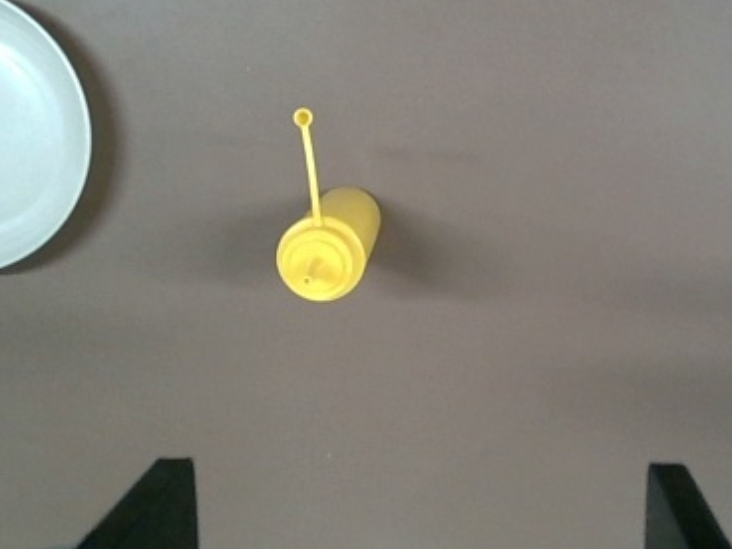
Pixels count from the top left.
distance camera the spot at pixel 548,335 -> That's 566 millimetres.
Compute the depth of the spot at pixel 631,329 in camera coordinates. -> Close to 557 millimetres.
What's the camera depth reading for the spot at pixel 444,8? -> The spot at pixel 444,8 sits about 520 millimetres away.
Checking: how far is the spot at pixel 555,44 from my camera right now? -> It's roughly 516 millimetres from the lens.
